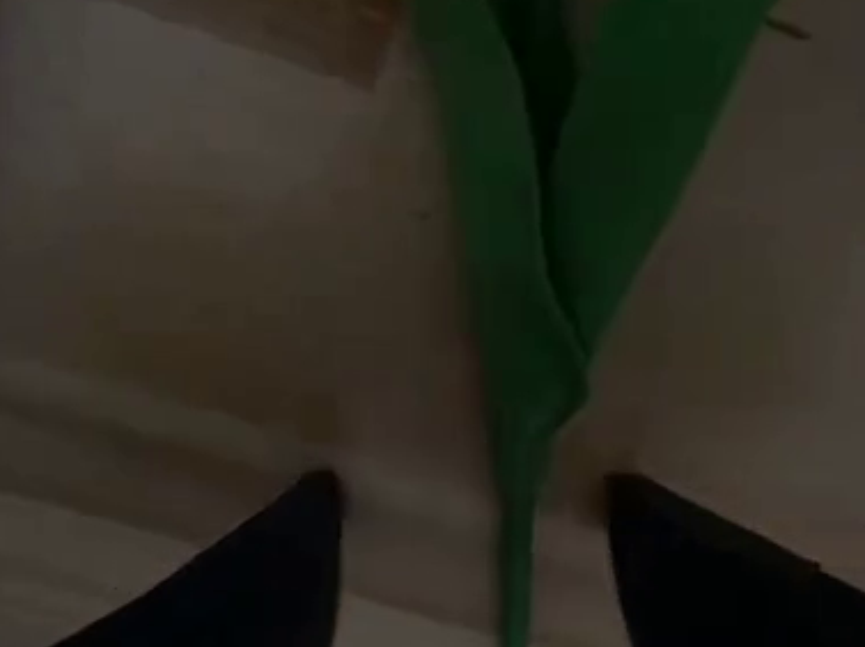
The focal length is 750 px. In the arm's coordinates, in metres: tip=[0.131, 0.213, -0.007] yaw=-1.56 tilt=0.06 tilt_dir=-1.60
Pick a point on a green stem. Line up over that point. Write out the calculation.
Green stem: at (515, 632)
Where the gripper would land: (481, 504)
Offset right in the image ≈ 0.007 m
Offset up in the image ≈ -0.023 m
Image right, in the arm's axes = (cos(yaw), sin(yaw)) = (cos(-1.56), sin(-1.56)) = (0.011, -1.000)
Image up, in the arm's axes = (-sin(yaw), cos(yaw)) = (1.000, 0.011)
Move = offset right × image right + offset up × image up = 0.007 × (0.011, -1.000) + (-0.023) × (1.000, 0.011) = (-0.023, -0.007) m
Goal = tip + move = (0.131, 0.213) + (-0.023, -0.007) = (0.108, 0.206) m
Distance to move = √((-0.023)² + (-0.007)²) = 0.024 m
Already lined up (within 0.02 m)? 0.024 ≥ 0.02, so no
